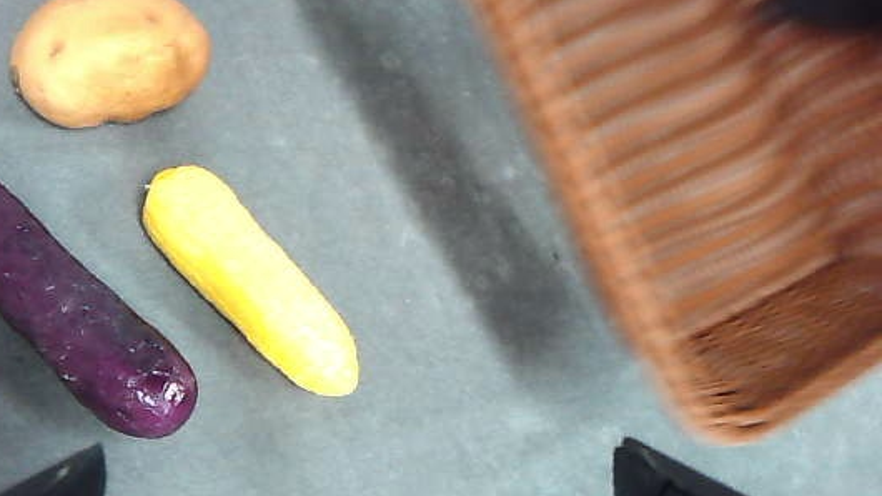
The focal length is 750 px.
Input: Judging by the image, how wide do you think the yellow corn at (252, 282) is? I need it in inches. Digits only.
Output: 1.6
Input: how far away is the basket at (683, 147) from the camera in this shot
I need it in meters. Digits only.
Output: 0.385
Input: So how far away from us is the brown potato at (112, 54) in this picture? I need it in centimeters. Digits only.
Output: 35.0
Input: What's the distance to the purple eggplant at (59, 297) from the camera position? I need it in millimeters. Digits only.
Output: 306
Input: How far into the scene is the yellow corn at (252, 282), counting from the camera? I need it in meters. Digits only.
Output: 0.339
